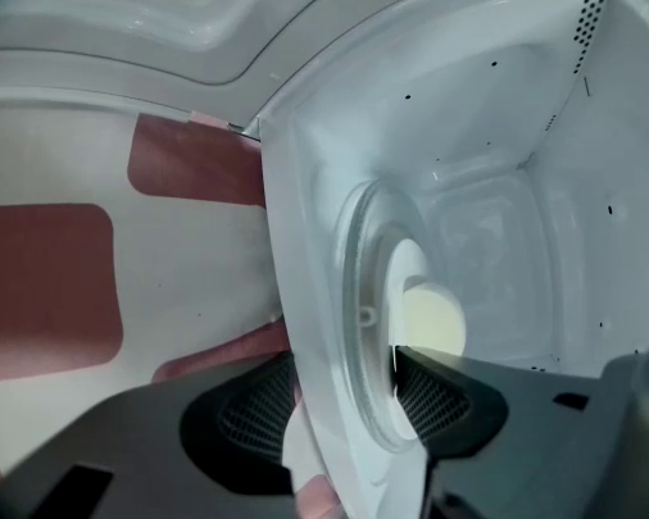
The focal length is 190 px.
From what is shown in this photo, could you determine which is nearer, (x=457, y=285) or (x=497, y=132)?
(x=497, y=132)

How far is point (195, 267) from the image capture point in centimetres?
8.9

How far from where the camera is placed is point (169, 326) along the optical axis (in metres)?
0.075

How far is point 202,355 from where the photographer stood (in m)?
0.082

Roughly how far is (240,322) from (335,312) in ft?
0.177

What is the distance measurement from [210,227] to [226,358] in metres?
0.070

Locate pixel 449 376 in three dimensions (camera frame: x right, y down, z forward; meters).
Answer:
(0.041, 0.040, 0.052)

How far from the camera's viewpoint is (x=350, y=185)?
0.119 m

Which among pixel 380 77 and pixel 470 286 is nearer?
pixel 380 77

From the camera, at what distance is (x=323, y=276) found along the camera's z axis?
8.8cm

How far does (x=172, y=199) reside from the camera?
8.4cm

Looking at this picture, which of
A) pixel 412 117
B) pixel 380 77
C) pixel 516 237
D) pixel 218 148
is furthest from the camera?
pixel 516 237

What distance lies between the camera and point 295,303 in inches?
3.72

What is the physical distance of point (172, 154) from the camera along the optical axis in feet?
0.272

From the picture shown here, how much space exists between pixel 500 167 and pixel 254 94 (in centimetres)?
29.2

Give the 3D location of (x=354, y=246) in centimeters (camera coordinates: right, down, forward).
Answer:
(1.6, -0.7, 10.5)

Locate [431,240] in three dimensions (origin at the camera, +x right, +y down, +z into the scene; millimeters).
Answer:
(162, -29, 269)

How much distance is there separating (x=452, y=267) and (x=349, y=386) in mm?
260

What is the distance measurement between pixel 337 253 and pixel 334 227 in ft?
0.046

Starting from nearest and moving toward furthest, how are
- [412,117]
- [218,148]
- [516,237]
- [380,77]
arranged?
[380,77] < [218,148] < [412,117] < [516,237]

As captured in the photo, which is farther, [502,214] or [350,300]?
[502,214]

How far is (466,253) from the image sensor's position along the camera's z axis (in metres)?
0.248

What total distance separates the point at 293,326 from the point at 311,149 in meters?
0.094
